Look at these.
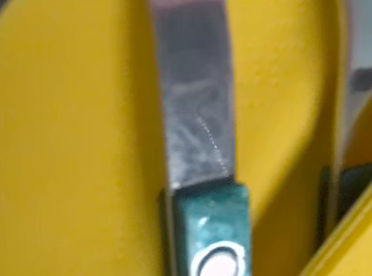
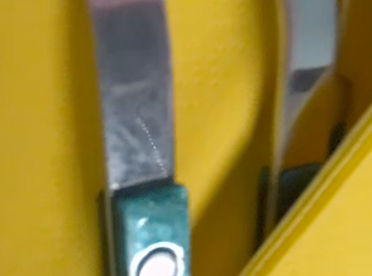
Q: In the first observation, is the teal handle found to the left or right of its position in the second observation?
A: right
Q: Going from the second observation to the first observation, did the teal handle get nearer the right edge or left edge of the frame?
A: right edge
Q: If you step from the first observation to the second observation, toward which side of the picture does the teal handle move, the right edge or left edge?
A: left edge
